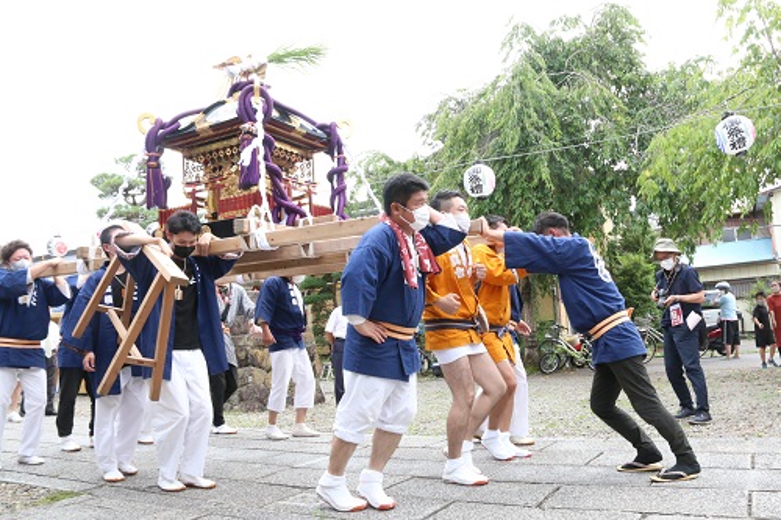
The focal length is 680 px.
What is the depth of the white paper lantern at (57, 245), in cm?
546.9
